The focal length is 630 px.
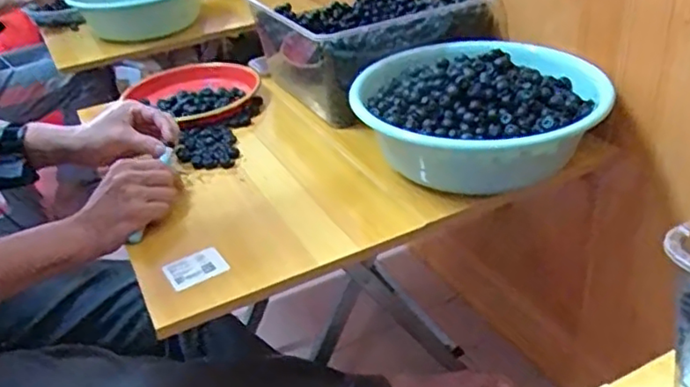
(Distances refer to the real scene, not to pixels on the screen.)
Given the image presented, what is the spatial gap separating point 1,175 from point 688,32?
33.05 inches

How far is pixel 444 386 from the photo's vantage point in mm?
947

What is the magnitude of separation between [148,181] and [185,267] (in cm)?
13.5

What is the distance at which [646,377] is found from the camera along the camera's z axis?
490 mm

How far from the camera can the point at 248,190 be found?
791mm

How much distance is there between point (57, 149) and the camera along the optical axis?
2.769 ft

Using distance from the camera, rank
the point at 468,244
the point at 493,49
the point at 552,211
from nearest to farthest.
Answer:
1. the point at 493,49
2. the point at 552,211
3. the point at 468,244

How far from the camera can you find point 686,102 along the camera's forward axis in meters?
0.699

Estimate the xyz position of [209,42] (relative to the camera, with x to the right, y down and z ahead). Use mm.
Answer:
(-372, -413, 1733)

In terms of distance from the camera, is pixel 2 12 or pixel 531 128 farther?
pixel 2 12

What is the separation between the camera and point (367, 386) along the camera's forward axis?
0.929 metres

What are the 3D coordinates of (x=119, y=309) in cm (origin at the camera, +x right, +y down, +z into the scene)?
(-30.8, 15.8, 86.3)

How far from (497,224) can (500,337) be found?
8.76 inches

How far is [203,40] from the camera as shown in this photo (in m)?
1.679

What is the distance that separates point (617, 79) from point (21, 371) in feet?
2.570

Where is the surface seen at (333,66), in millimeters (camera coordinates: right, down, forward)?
(-15, -175, 870)

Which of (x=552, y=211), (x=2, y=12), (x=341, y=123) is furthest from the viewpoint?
(x=2, y=12)

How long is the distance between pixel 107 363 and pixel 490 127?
518mm

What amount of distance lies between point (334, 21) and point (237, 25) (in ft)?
2.278

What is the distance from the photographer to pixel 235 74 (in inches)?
43.08

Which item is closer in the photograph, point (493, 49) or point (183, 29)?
point (493, 49)

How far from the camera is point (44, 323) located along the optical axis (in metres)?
0.842

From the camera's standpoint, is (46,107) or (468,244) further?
(46,107)
